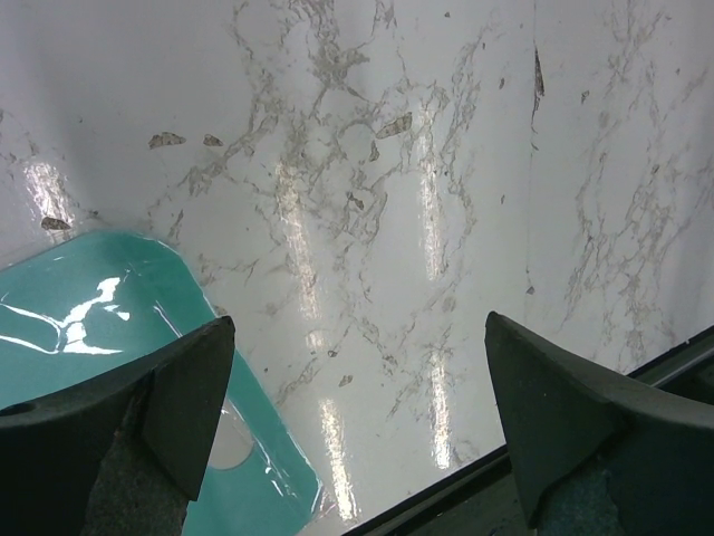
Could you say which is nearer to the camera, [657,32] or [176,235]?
[176,235]

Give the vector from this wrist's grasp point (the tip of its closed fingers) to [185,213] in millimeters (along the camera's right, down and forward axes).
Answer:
(-88, -47, 70)

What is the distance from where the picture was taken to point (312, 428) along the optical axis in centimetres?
29.8

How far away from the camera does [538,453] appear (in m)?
0.104

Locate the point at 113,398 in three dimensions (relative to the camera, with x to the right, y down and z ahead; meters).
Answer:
(-0.046, 0.024, 0.080)

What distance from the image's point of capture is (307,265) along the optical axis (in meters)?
0.259

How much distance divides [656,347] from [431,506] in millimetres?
325

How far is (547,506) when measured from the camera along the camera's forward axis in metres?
0.100

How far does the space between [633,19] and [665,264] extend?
0.250 m

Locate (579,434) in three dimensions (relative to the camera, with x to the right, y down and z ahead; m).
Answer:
(0.042, 0.032, 0.085)

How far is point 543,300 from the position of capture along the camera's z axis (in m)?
0.375

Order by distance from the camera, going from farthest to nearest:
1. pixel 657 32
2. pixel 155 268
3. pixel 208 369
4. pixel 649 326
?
pixel 649 326 > pixel 657 32 > pixel 155 268 > pixel 208 369

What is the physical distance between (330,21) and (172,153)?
106mm

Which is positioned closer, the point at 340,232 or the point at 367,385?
the point at 340,232

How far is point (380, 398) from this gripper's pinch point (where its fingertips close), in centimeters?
18.6

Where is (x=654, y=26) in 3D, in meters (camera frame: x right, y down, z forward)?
(0.229, -0.191, 0.340)

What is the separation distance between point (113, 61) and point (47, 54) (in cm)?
2.3

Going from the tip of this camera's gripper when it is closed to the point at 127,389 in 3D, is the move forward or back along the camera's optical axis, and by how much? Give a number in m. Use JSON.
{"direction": "back", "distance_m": 0.065}

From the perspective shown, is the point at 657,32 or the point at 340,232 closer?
the point at 340,232

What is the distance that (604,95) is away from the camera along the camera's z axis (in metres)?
0.336

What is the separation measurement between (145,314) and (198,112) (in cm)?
10.4

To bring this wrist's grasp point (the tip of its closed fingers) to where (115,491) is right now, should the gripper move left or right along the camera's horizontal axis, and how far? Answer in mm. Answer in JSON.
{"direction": "left", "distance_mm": 43}

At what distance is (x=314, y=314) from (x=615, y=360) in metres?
0.363

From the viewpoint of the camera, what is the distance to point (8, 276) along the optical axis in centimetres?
19.1

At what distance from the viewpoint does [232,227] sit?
0.762 ft

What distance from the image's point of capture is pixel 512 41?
11.09 inches

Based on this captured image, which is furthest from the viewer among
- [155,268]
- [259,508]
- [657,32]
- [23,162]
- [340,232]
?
[657,32]
